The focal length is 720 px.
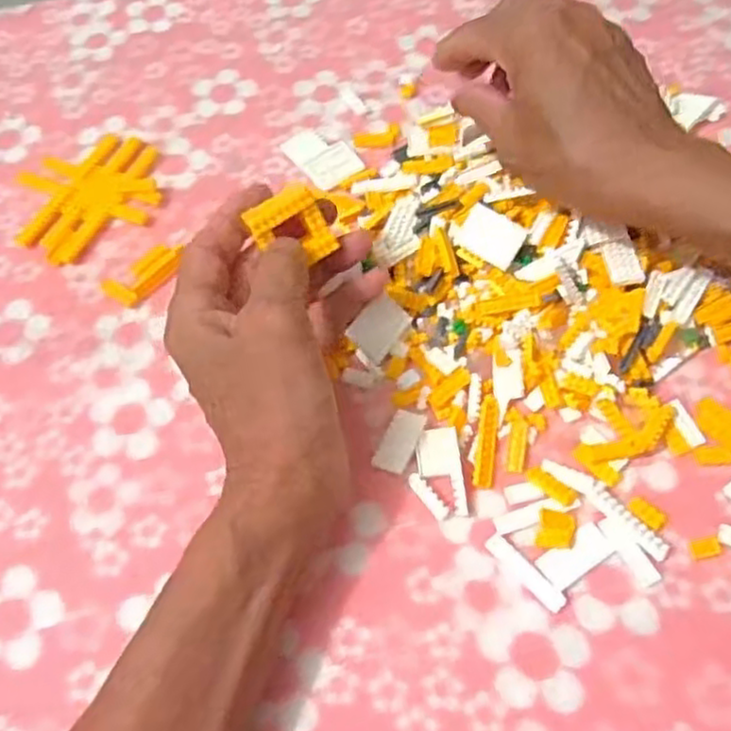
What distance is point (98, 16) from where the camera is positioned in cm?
54.6

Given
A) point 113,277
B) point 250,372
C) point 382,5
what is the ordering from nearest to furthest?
1. point 250,372
2. point 113,277
3. point 382,5

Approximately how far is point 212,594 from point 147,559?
0.262ft

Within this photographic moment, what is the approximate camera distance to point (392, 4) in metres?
0.531

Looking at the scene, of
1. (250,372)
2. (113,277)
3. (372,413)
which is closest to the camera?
(250,372)

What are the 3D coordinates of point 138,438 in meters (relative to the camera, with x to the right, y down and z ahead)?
(-0.114, 0.037, 0.363)

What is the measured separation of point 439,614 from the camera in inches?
12.13

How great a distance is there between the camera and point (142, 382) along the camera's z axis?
381mm

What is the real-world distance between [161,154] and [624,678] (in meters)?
0.392

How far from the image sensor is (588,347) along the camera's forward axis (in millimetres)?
358

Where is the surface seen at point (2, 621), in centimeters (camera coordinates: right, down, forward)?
(-16.0, 11.3, 31.9)

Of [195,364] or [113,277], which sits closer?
[195,364]

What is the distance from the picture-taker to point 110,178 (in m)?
0.455

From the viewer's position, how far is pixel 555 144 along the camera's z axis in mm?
331

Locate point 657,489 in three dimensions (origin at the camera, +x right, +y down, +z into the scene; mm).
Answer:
(133, 57, 330)

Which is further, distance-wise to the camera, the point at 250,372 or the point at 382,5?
the point at 382,5

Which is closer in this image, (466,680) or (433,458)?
(466,680)

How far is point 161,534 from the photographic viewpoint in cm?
33.4

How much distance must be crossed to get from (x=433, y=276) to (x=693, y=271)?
13.5 cm

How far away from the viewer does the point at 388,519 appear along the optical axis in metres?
0.334

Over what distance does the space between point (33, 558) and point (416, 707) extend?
18.5 cm

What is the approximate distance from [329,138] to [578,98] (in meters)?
0.184

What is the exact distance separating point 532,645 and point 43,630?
8.25 inches
